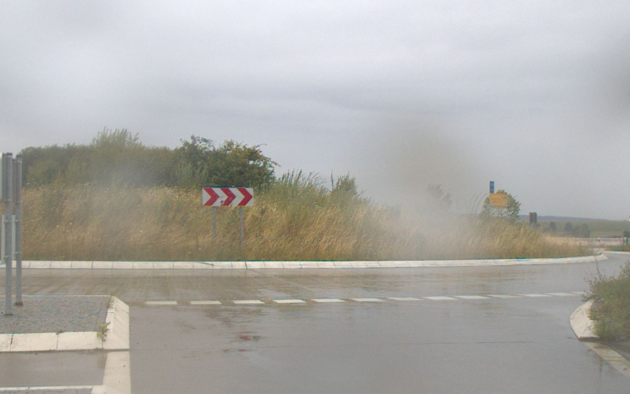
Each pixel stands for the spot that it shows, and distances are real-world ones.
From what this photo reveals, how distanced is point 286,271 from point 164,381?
13904 mm

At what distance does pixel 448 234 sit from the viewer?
28794mm

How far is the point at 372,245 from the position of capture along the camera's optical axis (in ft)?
82.6

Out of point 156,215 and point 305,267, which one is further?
point 156,215

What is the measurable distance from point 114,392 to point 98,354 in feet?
8.90

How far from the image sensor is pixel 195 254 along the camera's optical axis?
22.7 metres

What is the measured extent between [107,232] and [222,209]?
3532 millimetres

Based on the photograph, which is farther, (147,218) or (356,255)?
(147,218)

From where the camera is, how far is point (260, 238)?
939 inches

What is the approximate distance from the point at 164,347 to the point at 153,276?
454 inches

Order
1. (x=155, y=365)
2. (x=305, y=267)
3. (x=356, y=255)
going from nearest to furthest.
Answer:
1. (x=155, y=365)
2. (x=305, y=267)
3. (x=356, y=255)

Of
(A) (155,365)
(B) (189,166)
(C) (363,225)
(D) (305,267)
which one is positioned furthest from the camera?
(B) (189,166)

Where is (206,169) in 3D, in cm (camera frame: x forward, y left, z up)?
(3786, 503, 120)

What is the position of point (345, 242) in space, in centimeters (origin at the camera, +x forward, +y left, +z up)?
(2415, -89, -128)

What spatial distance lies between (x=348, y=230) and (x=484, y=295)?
10.9 metres

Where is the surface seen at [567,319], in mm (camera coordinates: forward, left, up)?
(12158, -3756, -1733)

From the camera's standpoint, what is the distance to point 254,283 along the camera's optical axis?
24.2 metres

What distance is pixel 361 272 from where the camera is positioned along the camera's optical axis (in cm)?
2259

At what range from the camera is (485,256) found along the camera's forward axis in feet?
86.9

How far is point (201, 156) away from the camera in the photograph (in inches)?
1623

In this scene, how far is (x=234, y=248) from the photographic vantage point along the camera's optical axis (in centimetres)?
2310

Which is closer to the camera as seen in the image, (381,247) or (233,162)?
(381,247)

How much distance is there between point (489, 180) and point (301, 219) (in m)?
41.6
